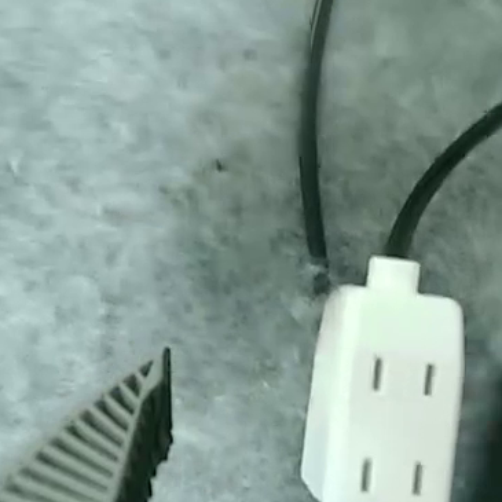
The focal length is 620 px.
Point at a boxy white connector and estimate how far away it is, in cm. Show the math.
Location: (389, 352)
Opposite edges: (312, 380), (460, 398)
Apparent size = √((460 - 312)² + (398 - 380)²) = 149 px
True size ≈ 3.2 cm
Distance = focal length · true size / apparent size = 620 · 3.2 / 149 = 13.3 cm
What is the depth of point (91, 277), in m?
0.146
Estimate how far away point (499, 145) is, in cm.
14.7
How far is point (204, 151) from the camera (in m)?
0.144
